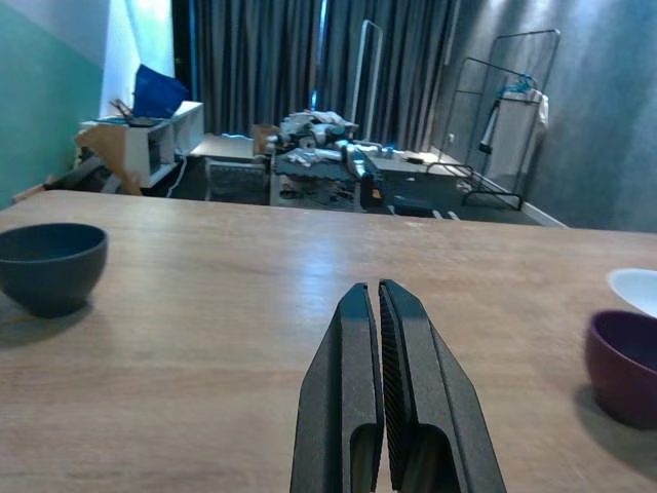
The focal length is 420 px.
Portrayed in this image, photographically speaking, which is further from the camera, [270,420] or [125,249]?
[125,249]

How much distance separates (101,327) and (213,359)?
111mm

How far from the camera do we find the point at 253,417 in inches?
11.41

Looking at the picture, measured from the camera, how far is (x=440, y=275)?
21.14 inches

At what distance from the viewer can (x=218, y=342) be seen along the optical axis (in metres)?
0.36

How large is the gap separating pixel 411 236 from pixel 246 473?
467mm

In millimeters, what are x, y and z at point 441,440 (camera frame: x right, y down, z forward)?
(18, 32, 66)

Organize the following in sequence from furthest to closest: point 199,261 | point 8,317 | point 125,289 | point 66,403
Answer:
point 199,261 → point 125,289 → point 8,317 → point 66,403

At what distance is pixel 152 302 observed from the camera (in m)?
0.41

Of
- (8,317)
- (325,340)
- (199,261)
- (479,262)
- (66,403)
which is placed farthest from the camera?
(479,262)

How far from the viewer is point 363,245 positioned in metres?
0.60

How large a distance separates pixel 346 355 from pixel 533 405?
323 millimetres

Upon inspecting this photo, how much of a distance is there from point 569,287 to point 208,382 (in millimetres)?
474

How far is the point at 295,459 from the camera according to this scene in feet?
0.22

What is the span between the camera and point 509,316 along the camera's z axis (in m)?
0.46

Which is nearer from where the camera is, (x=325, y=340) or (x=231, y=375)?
(x=325, y=340)

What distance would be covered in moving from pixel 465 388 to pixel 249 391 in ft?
0.87

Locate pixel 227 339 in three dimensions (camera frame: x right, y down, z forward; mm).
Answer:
(-91, 86, 367)

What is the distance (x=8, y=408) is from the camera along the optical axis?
27.5 centimetres

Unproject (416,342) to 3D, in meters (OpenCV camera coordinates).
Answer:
(0.017, 0.019, 0.080)

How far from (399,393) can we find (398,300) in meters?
0.02

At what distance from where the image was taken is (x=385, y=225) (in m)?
0.69

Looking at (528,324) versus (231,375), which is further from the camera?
(528,324)
